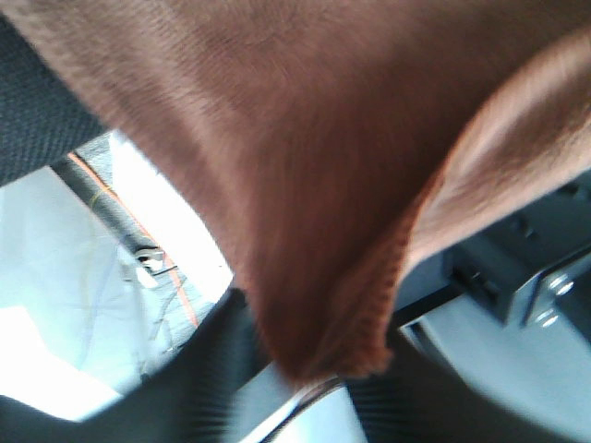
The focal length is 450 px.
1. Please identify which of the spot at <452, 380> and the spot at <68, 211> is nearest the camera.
The spot at <452, 380>.
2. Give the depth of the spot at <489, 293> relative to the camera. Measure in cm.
25.4 cm.
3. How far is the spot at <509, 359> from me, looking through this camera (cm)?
31.9 cm.
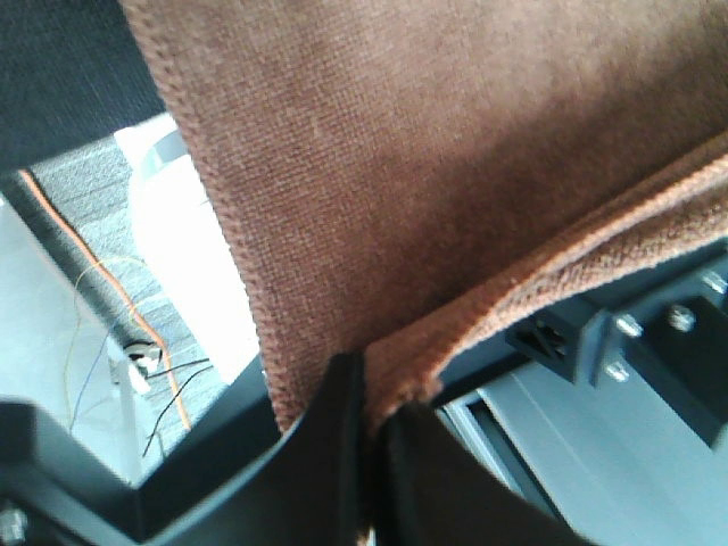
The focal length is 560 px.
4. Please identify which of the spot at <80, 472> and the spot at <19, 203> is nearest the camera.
The spot at <80, 472>.
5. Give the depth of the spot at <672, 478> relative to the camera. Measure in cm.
32.3 cm.
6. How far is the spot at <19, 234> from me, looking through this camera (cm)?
101.5 cm.
